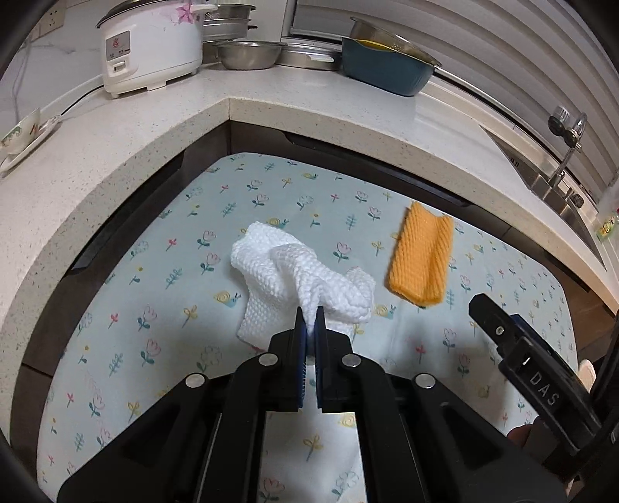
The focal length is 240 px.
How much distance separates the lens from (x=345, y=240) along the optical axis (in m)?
0.245

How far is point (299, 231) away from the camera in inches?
9.58

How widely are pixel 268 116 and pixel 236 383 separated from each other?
1.095 feet

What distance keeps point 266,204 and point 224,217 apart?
4.9cm

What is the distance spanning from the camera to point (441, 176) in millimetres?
283

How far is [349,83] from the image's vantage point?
44.7cm

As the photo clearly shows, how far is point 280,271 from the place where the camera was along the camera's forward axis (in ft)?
0.460

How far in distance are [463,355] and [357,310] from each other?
5.76 inches

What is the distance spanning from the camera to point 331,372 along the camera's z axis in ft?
0.235

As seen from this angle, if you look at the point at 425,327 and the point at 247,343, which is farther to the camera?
the point at 425,327

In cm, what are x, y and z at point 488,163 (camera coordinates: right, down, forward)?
(32.2, -15.9, 32.0)

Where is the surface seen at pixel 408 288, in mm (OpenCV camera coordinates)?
(90, 34, 203)

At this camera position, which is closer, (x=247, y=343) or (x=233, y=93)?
(x=247, y=343)

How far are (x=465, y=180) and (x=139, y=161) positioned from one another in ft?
1.322

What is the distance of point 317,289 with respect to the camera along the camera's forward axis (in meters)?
0.120

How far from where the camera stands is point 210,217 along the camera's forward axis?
24.0 cm

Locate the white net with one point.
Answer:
(298, 275)

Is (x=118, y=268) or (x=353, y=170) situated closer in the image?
(x=118, y=268)

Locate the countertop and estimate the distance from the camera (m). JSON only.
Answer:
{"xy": [116, 163], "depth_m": 0.165}
